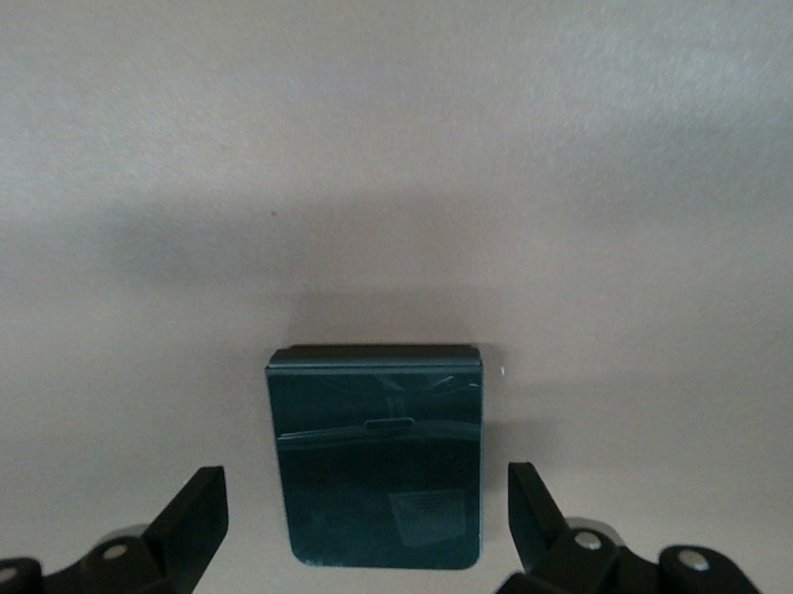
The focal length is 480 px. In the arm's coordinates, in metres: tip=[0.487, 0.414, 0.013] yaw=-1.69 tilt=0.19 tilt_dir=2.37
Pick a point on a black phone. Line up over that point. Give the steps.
Black phone: at (373, 458)
Spot straight below the gripper: (367, 473)
Error right in the image ≈ 0.002 m
Error up in the image ≈ 0.006 m
Image right, in the arm's axes = (cos(yaw), sin(yaw)) = (cos(-1.69), sin(-1.69)) = (-0.119, -0.993)
Image up, in the arm's axes = (-sin(yaw), cos(yaw)) = (0.993, -0.119)
Move = error right * image right + error up * image up = 0.002 * (-0.119, -0.993) + 0.006 * (0.993, -0.119) = (0.006, -0.003) m
New position = tip + move = (0.487, 0.414) + (0.006, -0.003) = (0.493, 0.411) m
Length of the move = sqrt(0.006^2 + (-0.003)^2) = 0.007 m
Lined up already (within 0.02 m)? 0.007 < 0.02, so yes
